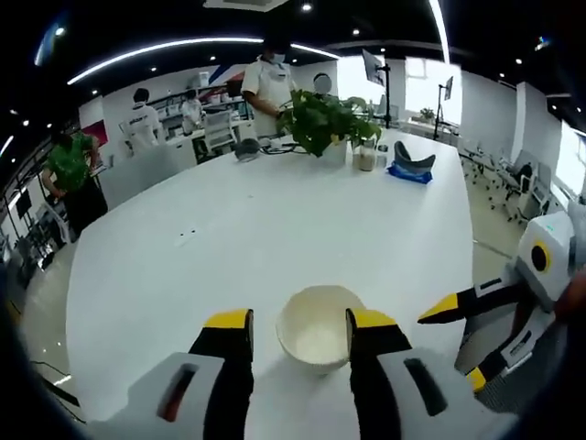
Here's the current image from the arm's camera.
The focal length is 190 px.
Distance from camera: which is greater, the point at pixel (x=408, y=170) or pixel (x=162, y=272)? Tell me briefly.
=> The point at pixel (x=408, y=170) is the farther one.
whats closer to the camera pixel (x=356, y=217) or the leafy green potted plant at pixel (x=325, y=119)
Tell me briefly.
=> Pretty sure it's pixel (x=356, y=217).
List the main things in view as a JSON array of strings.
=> ["white table", "off-white bowl", "gripper fingers with yellow tips", "second gripper", "leafy green plant", "people", "office chairs", "ceiling lights", "windows"]
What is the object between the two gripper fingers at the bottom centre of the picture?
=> It is a pale, off-white bowl.
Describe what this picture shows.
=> A robot gripper with yellow-tipped black fingers is at a pale bowl on a large white table in a busy office or lab, with people in the background.
